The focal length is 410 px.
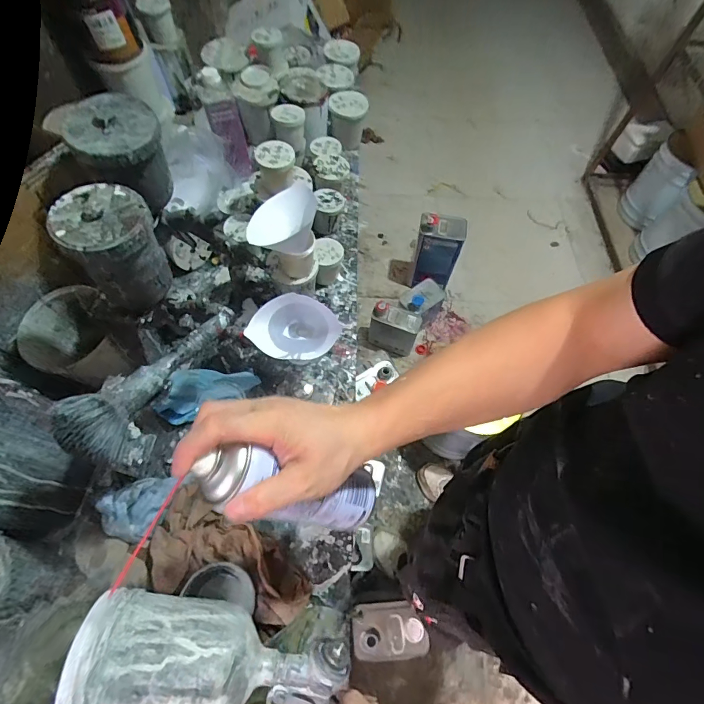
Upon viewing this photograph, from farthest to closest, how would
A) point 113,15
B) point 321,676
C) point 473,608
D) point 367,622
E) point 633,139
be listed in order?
point 633,139, point 367,622, point 113,15, point 473,608, point 321,676

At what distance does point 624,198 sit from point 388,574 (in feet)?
5.402

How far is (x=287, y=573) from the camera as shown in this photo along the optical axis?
1.923ft

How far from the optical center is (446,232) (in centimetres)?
132.5

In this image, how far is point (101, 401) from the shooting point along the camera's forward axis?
0.422m

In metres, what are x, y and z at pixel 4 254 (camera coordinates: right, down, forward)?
(-0.456, -0.128, 0.532)

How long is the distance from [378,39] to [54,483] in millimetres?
2083

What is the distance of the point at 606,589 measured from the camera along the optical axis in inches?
9.07

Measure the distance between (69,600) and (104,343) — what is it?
33.4 cm

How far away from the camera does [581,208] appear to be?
1641 mm

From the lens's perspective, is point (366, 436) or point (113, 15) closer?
point (366, 436)

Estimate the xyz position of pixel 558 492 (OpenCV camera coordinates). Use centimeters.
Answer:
(16.0, 10.9, 31.3)

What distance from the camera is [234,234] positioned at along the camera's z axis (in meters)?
0.776

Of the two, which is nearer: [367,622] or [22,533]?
[22,533]

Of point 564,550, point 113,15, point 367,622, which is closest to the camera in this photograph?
point 564,550

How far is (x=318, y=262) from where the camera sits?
740 millimetres

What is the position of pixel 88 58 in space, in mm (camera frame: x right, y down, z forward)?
(-467, -520, 717)

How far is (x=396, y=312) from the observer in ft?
4.423

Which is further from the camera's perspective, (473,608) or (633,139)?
(633,139)

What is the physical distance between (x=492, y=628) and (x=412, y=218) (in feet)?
5.010

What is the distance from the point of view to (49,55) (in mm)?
691

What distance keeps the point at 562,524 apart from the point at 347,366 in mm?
491

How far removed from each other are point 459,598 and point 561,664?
5.68 inches
